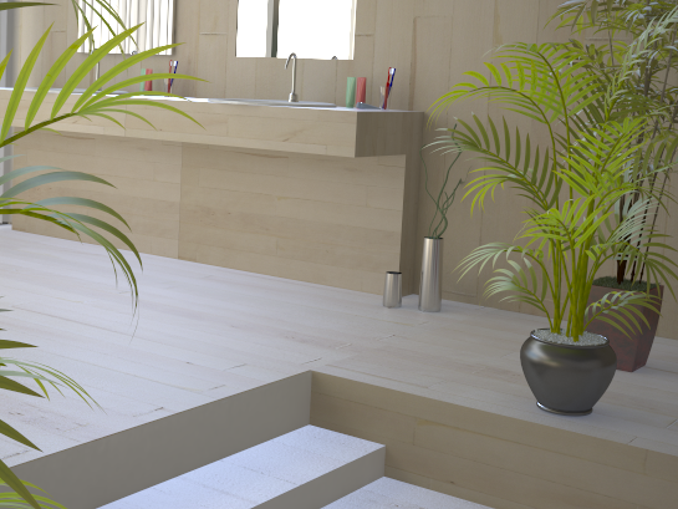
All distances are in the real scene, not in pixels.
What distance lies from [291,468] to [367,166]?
188 centimetres

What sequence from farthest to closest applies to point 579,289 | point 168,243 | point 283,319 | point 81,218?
point 168,243
point 283,319
point 579,289
point 81,218

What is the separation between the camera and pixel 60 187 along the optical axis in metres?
5.66

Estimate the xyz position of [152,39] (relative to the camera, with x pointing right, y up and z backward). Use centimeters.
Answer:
(-92, 107, -536)

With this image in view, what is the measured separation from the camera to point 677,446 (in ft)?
9.57

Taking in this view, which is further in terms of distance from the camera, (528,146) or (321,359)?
(321,359)

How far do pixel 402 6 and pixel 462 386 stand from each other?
1.93 m

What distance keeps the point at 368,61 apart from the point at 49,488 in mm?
2733

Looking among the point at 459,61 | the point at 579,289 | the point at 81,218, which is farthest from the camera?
the point at 459,61

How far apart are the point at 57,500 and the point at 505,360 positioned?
1671 millimetres

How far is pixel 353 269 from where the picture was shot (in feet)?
15.5

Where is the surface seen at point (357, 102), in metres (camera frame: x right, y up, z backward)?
(0.08, 0.63, -4.53)

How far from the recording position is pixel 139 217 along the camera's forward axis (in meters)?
5.38

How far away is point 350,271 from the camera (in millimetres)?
4745

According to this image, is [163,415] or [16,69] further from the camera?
[16,69]

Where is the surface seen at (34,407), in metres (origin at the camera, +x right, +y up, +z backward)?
(-0.80, -0.40, -2.85)

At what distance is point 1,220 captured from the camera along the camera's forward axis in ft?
19.4

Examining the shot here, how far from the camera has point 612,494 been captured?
2.93m

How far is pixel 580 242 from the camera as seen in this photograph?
9.78 ft

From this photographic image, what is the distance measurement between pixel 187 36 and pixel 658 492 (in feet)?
10.8

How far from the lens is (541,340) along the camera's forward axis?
307 cm

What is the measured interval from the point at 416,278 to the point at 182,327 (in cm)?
125

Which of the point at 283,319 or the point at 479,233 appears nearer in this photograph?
the point at 283,319
